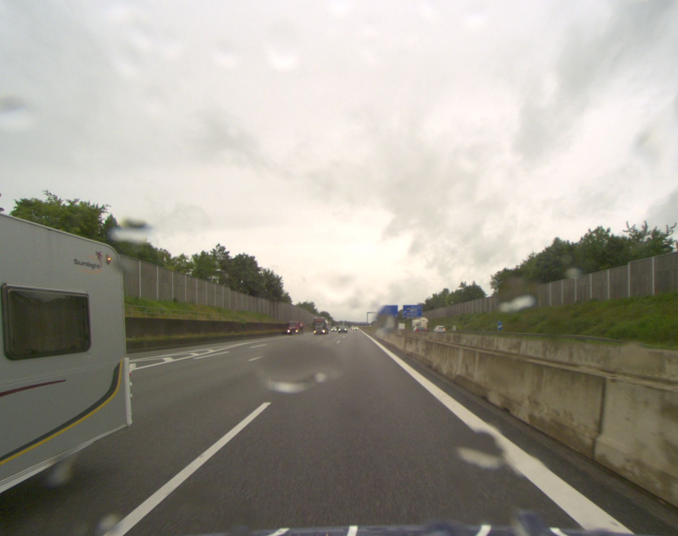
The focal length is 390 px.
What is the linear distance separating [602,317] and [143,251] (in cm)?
5572

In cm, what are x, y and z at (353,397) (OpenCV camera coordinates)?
(33, 302, 876)

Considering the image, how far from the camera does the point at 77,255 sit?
4.01 metres

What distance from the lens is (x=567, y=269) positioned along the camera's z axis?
63.0 m

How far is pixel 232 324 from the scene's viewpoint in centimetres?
5909

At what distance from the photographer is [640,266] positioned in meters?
46.5

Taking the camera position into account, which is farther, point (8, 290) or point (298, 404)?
point (298, 404)

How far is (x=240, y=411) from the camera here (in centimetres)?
773

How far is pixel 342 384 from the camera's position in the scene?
432 inches

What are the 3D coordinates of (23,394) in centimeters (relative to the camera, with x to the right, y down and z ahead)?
(-254, 103, 314)

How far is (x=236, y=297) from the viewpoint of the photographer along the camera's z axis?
80.1m

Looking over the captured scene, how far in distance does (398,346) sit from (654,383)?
1603cm

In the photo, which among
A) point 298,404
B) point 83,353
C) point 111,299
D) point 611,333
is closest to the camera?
point 83,353

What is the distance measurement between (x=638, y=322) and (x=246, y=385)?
4088 cm

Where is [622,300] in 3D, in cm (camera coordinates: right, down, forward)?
(3436, 401, 4617)

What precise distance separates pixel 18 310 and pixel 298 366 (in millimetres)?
13613

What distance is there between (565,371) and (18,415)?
12970 millimetres

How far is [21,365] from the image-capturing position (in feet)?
10.4

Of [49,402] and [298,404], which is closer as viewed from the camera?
[49,402]

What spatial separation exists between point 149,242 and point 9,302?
53.7 metres

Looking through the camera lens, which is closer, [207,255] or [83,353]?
[83,353]

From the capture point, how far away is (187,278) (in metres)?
58.0

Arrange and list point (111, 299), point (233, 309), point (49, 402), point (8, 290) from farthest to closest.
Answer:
point (233, 309) → point (111, 299) → point (49, 402) → point (8, 290)
